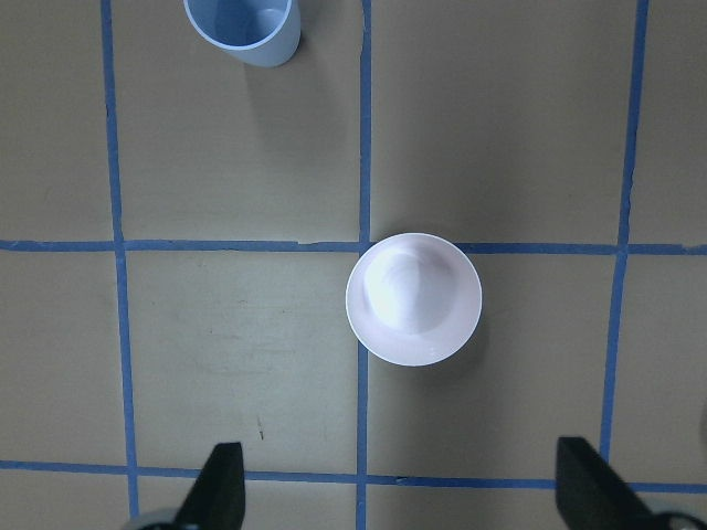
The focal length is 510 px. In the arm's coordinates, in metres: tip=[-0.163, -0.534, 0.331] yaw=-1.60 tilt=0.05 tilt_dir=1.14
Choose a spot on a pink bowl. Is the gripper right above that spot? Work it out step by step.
Pink bowl: at (414, 299)
Where the gripper would land: (388, 294)
Gap right in the picture ≈ 0.024 m
Gap up in the picture ≈ -0.006 m
Picture right, in the arm's axes = (cos(yaw), sin(yaw)) = (cos(-1.60), sin(-1.60)) = (-0.029, -1.000)
Picture up, in the arm's axes = (-sin(yaw), cos(yaw)) = (1.000, -0.029)
Move = gap right × picture right + gap up × picture up = 0.024 × (-0.029, -1.000) + (-0.006) × (1.000, -0.029) = (-0.007, -0.024) m
New position = tip + move = (-0.163, -0.534) + (-0.007, -0.024) = (-0.170, -0.558) m
Distance to move = √((-0.007)² + (-0.024)²) = 0.025 m
Lined up (within 0.02 m)? 0.025 ≥ 0.02, so no
